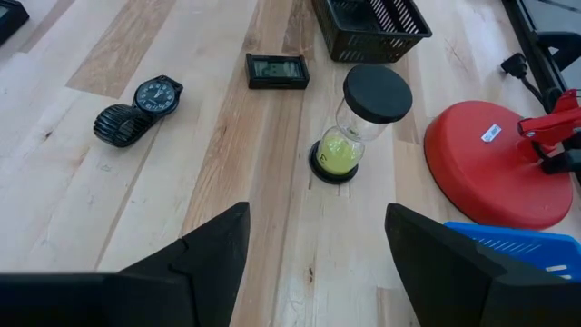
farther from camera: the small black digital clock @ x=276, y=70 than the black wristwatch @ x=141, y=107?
Yep.
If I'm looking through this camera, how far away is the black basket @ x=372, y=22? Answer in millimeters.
About 400 millimetres.
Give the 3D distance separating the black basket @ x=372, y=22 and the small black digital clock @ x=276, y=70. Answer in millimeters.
About 186 millimetres.
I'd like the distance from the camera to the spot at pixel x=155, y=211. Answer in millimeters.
About 221 millimetres.
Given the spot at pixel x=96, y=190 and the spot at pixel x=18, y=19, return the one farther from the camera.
The spot at pixel x=18, y=19.
